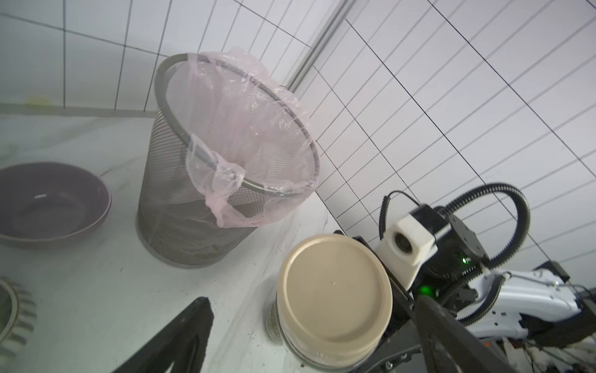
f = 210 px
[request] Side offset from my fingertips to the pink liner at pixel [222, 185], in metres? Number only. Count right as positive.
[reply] -0.085
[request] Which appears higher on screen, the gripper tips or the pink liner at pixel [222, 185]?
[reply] The pink liner at pixel [222, 185].
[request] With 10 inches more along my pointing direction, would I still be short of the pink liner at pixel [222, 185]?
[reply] No.
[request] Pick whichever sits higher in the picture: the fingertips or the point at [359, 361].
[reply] The fingertips.
